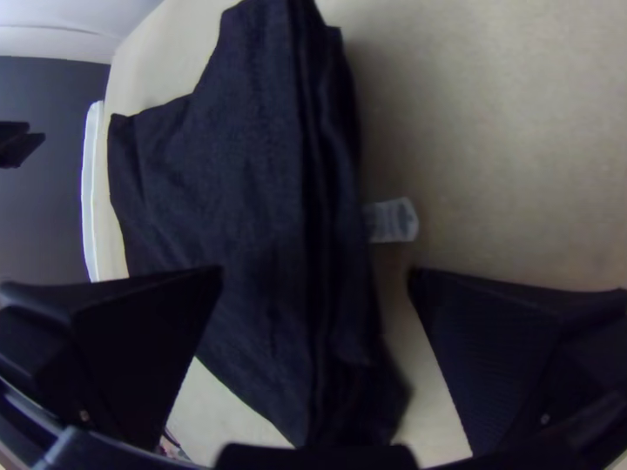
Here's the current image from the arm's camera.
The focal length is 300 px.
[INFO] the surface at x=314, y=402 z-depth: 10.4 centimeters
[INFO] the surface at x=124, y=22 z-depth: 56.7 centimeters
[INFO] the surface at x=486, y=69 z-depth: 7.8 centimeters
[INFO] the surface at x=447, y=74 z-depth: 8.7 centimeters
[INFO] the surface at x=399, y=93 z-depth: 10.1 centimeters
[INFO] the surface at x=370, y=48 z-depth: 10.4 centimeters
